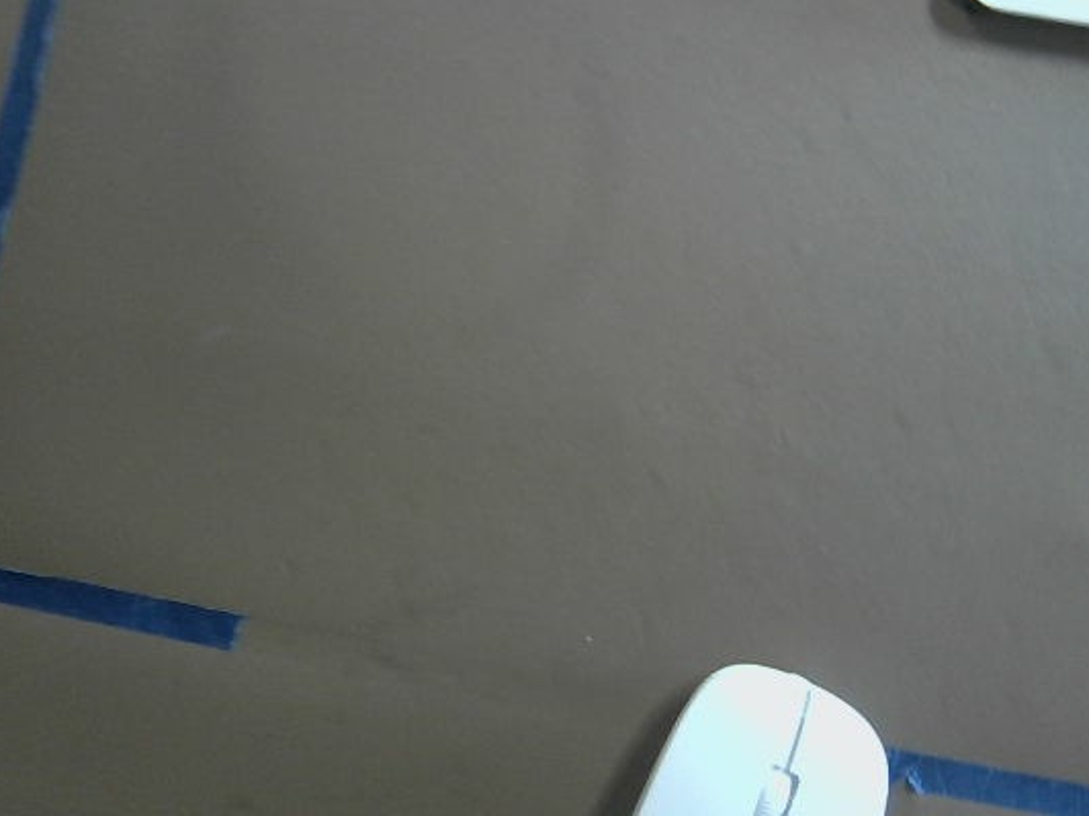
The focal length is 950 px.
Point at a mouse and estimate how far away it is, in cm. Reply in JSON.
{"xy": [762, 743], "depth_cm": 23.1}
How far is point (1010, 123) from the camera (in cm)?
25.8
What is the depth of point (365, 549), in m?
0.253
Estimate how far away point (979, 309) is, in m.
0.256
